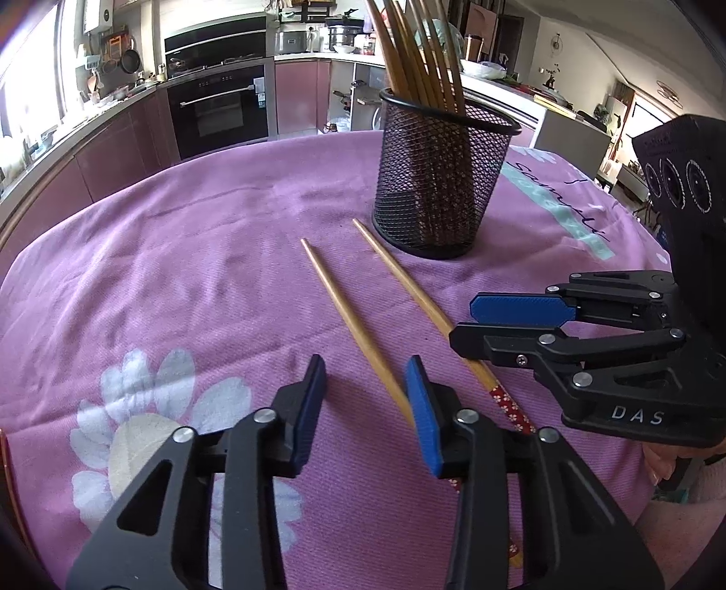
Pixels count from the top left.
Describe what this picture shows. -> Black gripper jaws are seen over a table with a purple flowered cloth, thin wooden sticks and a black mesh holder, with a kitchen in the background.
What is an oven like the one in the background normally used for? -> It is used for baking and roasting food.
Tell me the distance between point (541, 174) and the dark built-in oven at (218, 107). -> 2190 mm
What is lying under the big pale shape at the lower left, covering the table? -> It is a purple tablecloth with a flower design.
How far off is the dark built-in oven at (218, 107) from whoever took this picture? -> 1534 mm
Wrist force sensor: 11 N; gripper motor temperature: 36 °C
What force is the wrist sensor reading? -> 11 N
